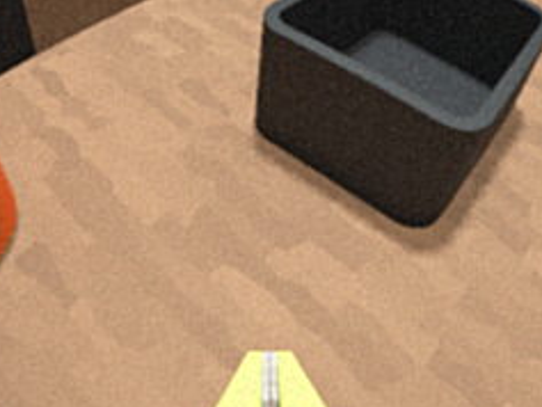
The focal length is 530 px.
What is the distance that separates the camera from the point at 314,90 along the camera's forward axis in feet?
0.749

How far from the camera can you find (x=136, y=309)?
0.212 m

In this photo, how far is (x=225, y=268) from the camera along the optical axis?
8.94 inches

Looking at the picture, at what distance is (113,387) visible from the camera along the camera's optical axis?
19.1 centimetres

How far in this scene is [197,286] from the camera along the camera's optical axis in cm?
22.1

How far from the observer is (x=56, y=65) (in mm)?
301

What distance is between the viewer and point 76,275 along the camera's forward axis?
21.9 cm

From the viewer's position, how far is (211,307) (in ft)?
0.707

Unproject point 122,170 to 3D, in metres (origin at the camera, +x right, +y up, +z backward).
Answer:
(-0.073, 0.017, -0.255)

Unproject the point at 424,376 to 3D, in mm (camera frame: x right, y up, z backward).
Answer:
(62, -70, -203)
